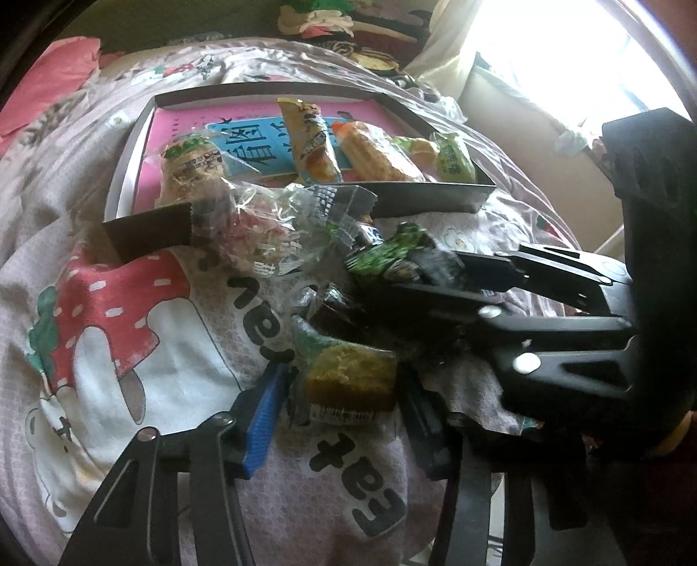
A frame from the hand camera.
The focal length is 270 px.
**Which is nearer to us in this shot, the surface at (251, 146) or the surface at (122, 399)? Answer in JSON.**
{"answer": "surface at (122, 399)"}

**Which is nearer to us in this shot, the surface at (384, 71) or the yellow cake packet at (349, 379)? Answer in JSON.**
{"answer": "yellow cake packet at (349, 379)"}

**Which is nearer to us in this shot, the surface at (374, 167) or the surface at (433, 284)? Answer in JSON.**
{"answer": "surface at (433, 284)"}

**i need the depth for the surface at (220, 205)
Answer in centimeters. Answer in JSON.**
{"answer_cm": 10}

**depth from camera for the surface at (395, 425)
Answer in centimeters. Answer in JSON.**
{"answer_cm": 11}

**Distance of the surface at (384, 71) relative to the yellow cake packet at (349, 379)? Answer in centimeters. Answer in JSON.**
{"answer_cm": 181}

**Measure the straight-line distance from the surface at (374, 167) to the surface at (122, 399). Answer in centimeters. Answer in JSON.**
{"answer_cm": 21}

